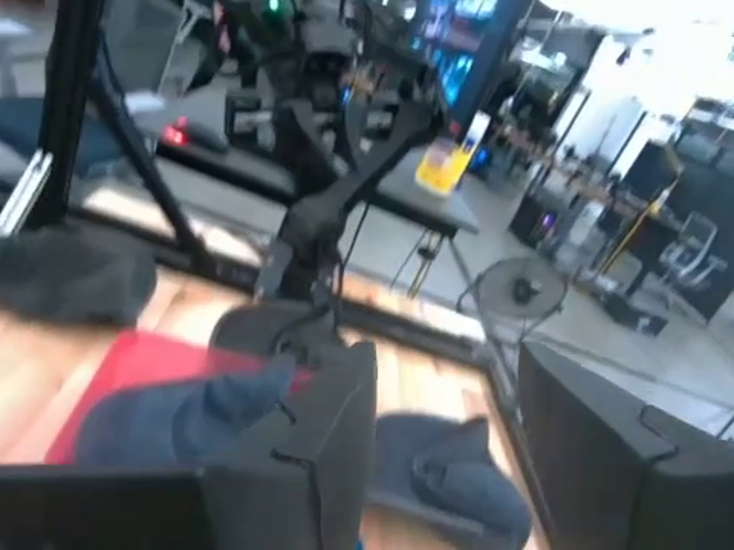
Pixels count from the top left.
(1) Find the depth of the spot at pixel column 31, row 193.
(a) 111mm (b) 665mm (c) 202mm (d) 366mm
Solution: (b)
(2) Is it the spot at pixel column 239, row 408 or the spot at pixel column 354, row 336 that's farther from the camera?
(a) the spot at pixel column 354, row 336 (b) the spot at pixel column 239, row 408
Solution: (a)
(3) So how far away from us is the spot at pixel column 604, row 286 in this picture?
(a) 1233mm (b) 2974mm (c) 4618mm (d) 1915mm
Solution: (c)
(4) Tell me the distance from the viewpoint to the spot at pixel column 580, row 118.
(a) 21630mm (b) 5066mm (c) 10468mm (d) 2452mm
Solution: (b)
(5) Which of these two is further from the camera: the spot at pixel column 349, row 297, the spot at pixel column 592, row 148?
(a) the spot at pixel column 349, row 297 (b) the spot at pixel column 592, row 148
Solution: (b)
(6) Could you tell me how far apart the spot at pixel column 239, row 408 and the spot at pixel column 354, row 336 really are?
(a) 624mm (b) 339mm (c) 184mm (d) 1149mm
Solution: (b)
